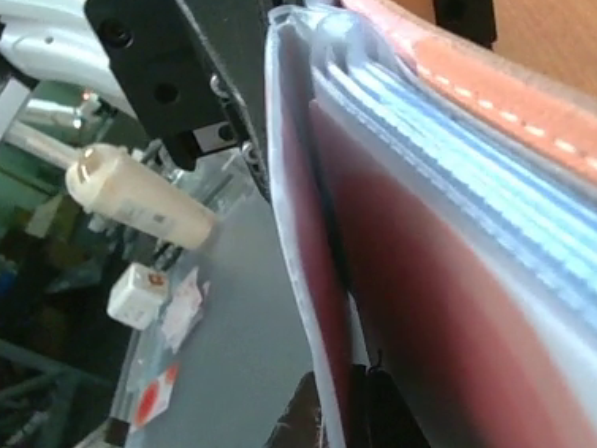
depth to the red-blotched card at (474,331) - 79 mm.
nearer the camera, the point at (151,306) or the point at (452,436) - The point at (452,436).
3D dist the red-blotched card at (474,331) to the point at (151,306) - 791 mm.
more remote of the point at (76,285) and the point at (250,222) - The point at (76,285).
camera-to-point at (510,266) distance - 67 mm.
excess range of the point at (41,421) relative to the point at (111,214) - 2765 mm.
